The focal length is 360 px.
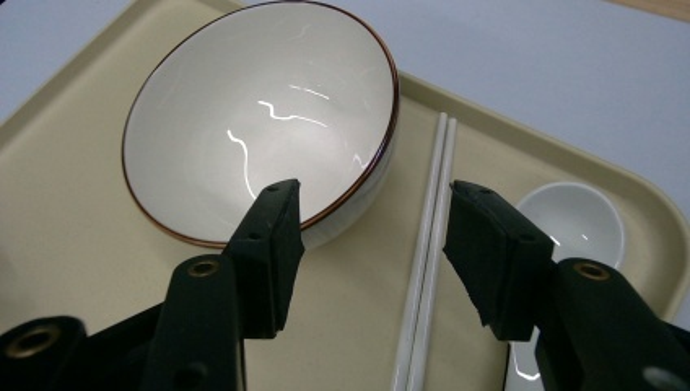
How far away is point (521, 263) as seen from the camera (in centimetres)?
7.5

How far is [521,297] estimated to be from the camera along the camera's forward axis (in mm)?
77

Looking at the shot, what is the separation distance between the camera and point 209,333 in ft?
0.182

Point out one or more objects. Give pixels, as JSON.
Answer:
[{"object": "tray", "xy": [74, 245]}, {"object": "bowl", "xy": [261, 123]}]

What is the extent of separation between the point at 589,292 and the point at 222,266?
7.0 centimetres

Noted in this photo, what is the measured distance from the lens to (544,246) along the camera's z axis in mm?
73

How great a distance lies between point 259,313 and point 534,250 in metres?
0.061

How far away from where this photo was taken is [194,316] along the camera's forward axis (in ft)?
0.192

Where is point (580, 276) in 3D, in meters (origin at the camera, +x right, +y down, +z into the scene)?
(0.046, 0.016, 0.068)

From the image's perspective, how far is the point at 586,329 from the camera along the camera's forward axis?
58 millimetres

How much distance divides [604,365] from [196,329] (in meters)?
0.063

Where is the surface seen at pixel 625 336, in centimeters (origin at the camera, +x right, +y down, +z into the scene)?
(4.4, 2.2, 5.5)

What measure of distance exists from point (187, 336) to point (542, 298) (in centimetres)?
7.0

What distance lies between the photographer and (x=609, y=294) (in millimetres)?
64

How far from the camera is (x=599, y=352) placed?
0.177 ft
